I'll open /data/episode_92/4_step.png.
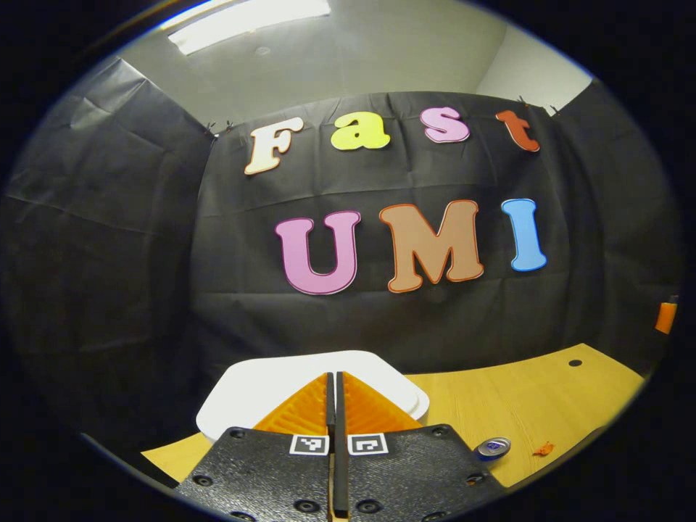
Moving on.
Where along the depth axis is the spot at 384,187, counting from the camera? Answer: 71.8 cm
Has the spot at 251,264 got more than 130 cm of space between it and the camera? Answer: No
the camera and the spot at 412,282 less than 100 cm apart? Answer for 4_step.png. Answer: Yes
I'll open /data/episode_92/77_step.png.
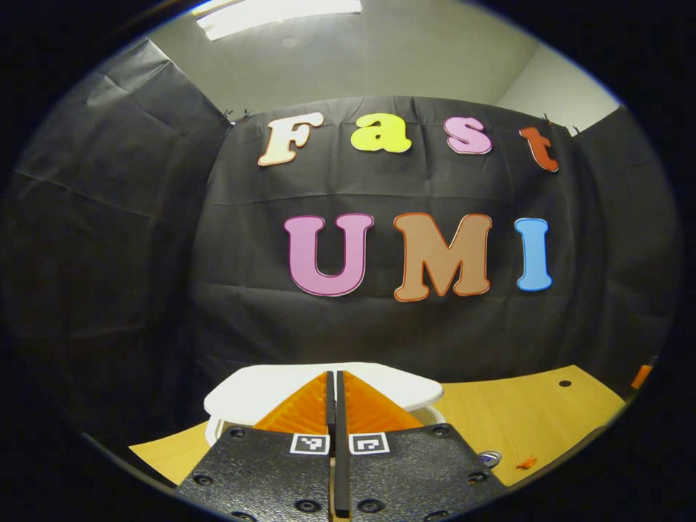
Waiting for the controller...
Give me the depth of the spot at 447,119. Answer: 68.9 cm
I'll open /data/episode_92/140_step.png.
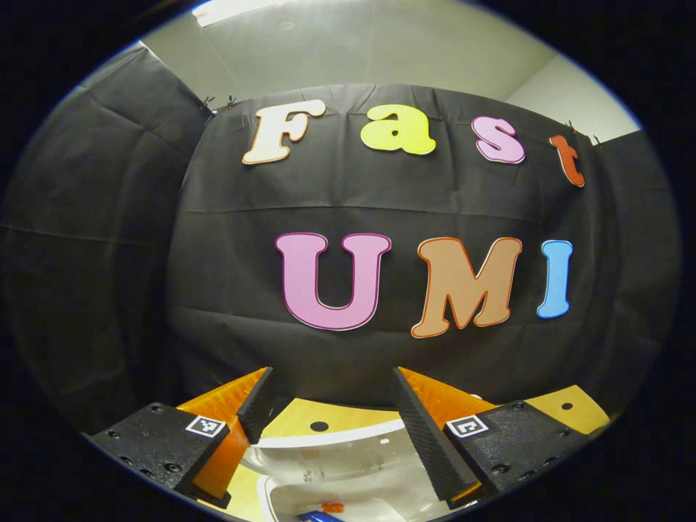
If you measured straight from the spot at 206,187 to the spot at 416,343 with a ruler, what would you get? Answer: 85.2 cm
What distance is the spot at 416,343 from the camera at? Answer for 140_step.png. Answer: 56.7 cm
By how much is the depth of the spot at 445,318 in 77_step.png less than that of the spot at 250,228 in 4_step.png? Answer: 13.6 cm
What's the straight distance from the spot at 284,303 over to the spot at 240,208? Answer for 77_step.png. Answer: 44.3 cm
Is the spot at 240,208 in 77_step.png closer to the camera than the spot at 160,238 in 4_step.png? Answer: No
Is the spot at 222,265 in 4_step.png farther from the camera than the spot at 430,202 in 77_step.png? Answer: Yes
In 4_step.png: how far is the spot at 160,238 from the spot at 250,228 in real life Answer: 35.5 cm
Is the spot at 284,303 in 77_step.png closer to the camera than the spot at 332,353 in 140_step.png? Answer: No
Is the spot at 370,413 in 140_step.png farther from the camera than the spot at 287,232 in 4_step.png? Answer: No
